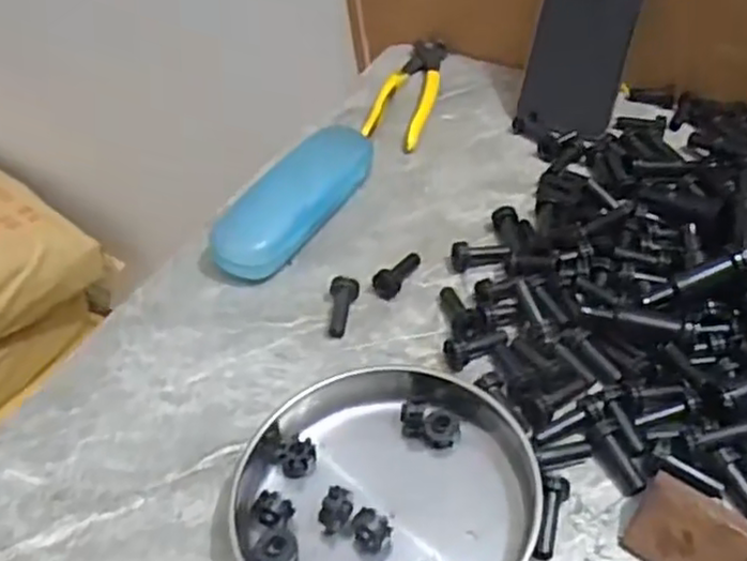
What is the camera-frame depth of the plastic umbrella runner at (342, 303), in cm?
44.8
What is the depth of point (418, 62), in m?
0.614
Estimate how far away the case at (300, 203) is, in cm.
50.9
